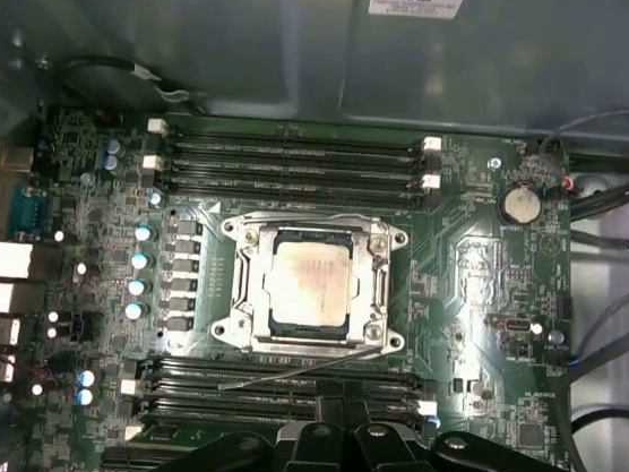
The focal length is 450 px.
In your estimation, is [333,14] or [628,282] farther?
[628,282]

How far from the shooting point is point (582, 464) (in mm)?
230

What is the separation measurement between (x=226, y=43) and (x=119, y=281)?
5.53 inches

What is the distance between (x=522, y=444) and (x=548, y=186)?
14.3 cm

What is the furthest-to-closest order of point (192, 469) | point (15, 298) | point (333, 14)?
point (15, 298)
point (333, 14)
point (192, 469)

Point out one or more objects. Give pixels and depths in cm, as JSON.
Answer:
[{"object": "cpu", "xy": [309, 281], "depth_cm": 23.9}, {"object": "green motherboard", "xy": [474, 269], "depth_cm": 24.9}]

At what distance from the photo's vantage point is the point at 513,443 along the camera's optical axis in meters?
0.24

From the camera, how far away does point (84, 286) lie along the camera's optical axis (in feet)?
0.81

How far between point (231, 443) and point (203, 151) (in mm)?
180

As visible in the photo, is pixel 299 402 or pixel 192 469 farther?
pixel 299 402

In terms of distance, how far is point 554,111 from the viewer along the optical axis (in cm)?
22.5

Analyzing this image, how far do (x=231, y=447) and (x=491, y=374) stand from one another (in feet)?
0.59

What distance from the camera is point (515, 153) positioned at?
25.7 centimetres

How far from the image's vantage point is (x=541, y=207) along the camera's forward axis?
0.25 m

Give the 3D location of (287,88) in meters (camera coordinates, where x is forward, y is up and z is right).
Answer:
(0.225, 0.075, -0.013)

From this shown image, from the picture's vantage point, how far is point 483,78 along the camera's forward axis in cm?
19.7

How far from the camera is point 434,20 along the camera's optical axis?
15.8 cm

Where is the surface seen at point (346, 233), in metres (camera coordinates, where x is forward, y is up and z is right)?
(0.245, 0.001, 0.018)
